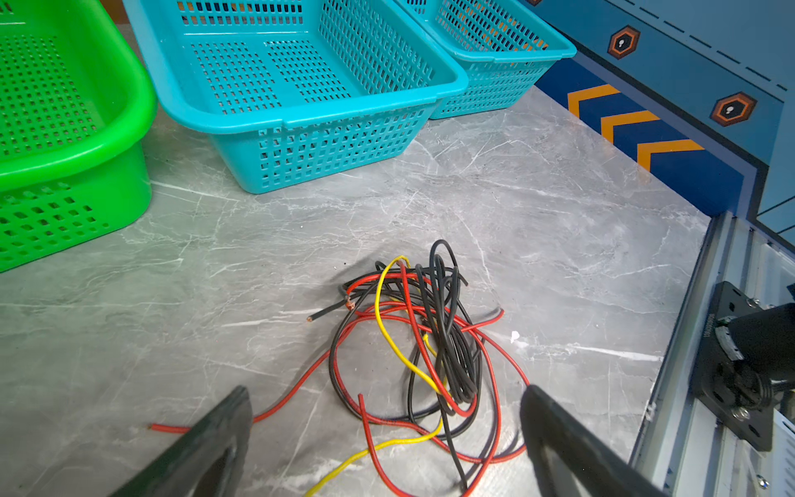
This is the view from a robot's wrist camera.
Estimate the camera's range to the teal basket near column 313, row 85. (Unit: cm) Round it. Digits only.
38
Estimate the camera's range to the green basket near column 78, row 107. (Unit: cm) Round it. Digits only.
27
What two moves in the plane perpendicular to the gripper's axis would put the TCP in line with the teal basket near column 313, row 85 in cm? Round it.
10 left and 10 up
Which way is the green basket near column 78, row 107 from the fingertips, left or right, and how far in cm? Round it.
31 left
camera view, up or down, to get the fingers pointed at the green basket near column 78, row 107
up
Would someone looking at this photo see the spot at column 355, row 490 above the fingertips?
no
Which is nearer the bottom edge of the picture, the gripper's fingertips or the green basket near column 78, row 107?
the gripper's fingertips
